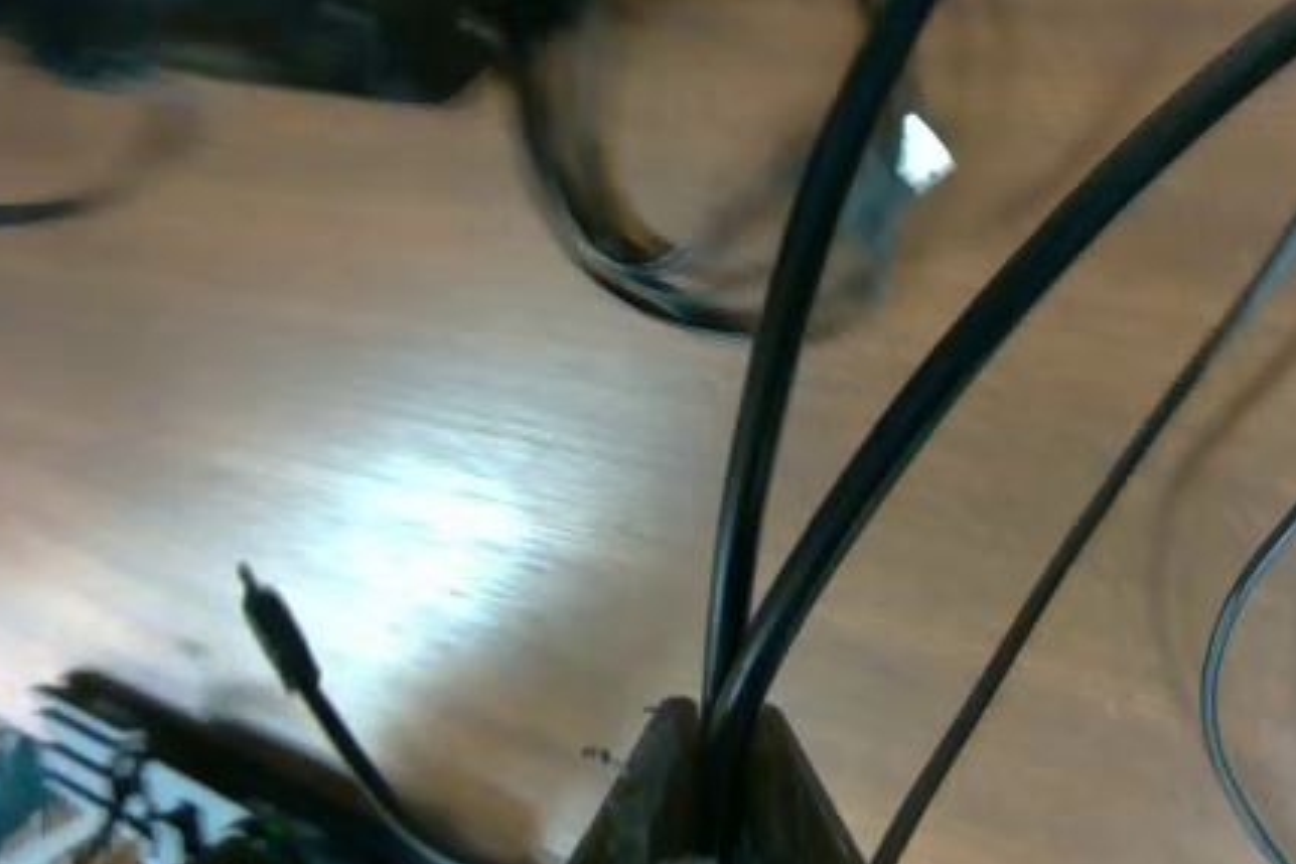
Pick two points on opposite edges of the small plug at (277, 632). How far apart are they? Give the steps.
Physical size ≈ 6.5 cm
Opposite edges: (241, 565), (309, 690)
Size in pixels = √((309 - 241)² + (690 - 565)²) = 142 px
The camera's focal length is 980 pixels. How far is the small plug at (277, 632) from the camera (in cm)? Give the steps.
Distance from the camera = focal length · physical size / size in pixels = 980 · 6.5 / 142 = 44.9 cm
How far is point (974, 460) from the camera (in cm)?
26.4
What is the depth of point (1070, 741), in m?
0.266
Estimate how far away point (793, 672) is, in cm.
30.6
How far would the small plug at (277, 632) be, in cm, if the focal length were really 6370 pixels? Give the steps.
Distance from the camera = focal length · physical size / size in pixels = 6370 · 6.5 / 142 = 291.6 cm
